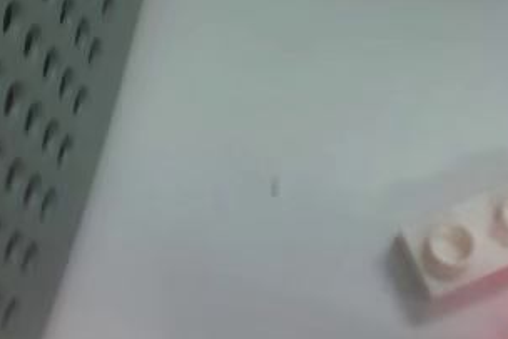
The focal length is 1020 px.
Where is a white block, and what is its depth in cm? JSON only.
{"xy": [477, 236], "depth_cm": 20.4}
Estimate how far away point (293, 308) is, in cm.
21.4
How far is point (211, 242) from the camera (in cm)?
22.0
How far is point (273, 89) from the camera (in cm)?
23.1
